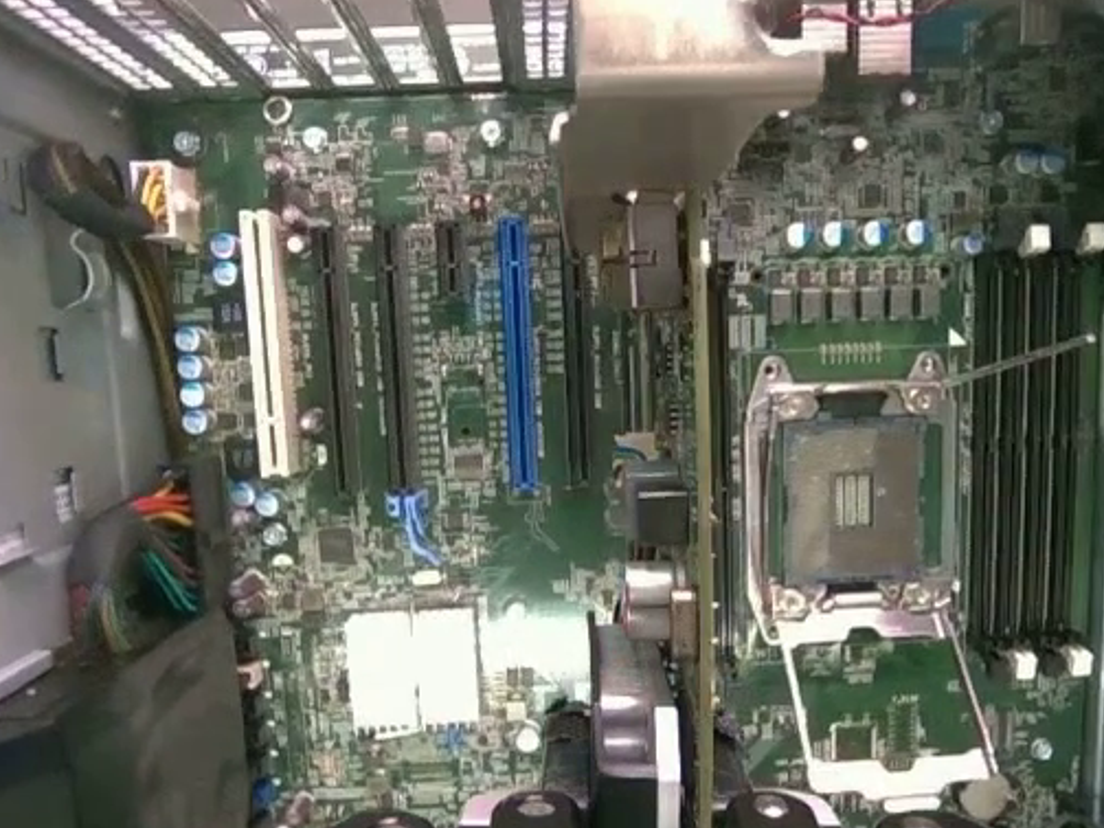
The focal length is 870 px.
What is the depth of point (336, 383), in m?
0.289
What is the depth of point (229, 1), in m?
0.211
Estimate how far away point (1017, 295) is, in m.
0.298
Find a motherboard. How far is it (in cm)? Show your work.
Location: (426, 394)
Endpoints: (191, 438), (1091, 420)
Apparent span = sqrt((1091 - 191)**2 + (438 - 420)**2) = 900 px
True span ~ 31.6 cm
Distance from the camera = focal length * true span / apparent span = 870 * 31.6 / 900 = 30.5 cm
